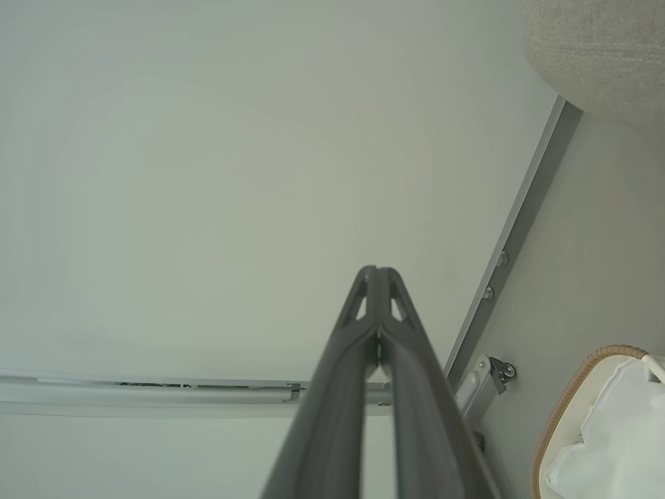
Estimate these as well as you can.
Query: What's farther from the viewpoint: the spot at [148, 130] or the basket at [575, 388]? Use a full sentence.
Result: As for the spot at [148, 130] and the basket at [575, 388], the farther away is the spot at [148, 130].
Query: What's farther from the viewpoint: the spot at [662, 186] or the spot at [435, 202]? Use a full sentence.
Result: As for the spot at [662, 186] and the spot at [435, 202], the farther away is the spot at [435, 202].
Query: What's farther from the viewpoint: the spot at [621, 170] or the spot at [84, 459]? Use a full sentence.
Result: As for the spot at [621, 170] and the spot at [84, 459], the farther away is the spot at [84, 459].
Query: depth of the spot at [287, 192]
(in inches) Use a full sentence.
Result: The estimated depth of the spot at [287, 192] from the camera is 25.1 inches.
